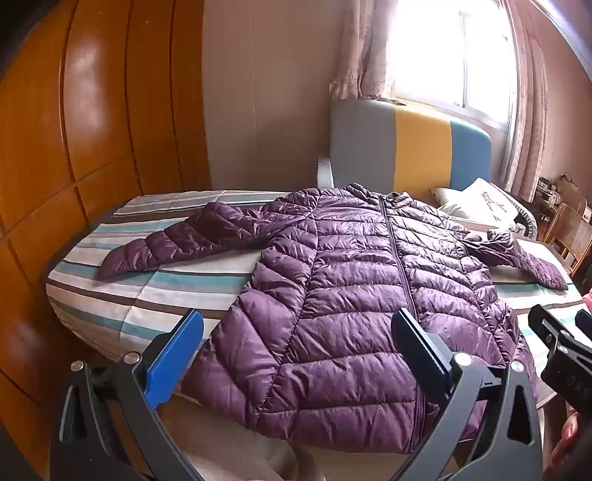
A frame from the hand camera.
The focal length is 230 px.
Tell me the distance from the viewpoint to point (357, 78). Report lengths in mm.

About 1045 mm

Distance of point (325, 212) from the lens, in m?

About 0.484 m

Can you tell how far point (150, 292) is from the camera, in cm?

About 32.2 cm

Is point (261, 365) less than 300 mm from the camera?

Yep

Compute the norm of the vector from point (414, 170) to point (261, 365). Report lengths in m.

About 1.282 m

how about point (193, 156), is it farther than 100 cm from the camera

Yep

